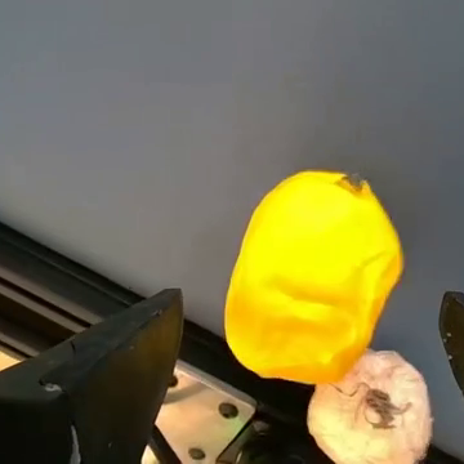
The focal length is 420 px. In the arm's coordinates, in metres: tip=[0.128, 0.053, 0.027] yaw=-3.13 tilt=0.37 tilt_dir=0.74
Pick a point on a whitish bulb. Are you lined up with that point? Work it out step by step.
Whitish bulb: at (369, 411)
Going straight down, the gripper lands at: (317, 302)
Error right in the picture: about 0.018 m
Error up in the picture: about -0.048 m
Picture right, in the arm's axes = (cos(yaw), sin(yaw)) = (cos(-3.13), sin(-3.13)) = (-1.000, -0.012)
Picture up, in the arm's axes = (-sin(yaw), cos(yaw)) = (0.012, -1.000)
Move = error right * picture right + error up * picture up = 0.018 * (-1.000, -0.012) + (-0.048) * (0.012, -1.000) = (-0.019, 0.048) m
Target = tip + move = (0.128, 0.053) + (-0.019, 0.048) = (0.109, 0.101) m
Length of the move = sqrt((-0.019)^2 + 0.048^2) = 0.052 m
Lined up (within 0.02 m)? 0.052 >= 0.02, so no
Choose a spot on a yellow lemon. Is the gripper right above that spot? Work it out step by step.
Yellow lemon: at (317, 270)
Going straight down, the gripper lands at: (317, 302)
Error right in the picture: about -0.002 m
Error up in the picture: about 0.008 m
Picture right, in the arm's axes = (cos(yaw), sin(yaw)) = (cos(-3.13), sin(-3.13)) = (-1.000, -0.012)
Picture up, in the arm's axes = (-sin(yaw), cos(yaw)) = (0.012, -1.000)
Move = error right * picture right + error up * picture up = -0.002 * (-1.000, -0.012) + 0.008 * (0.012, -1.000) = (0.002, -0.008) m
Target = tip + move = (0.128, 0.053) + (0.002, -0.008) = (0.130, 0.045) m
Length of the move = sqrt(0.002^2 + (-0.008)^2) = 0.008 m
Lined up (within 0.02 m)? 0.008 < 0.02, so yes
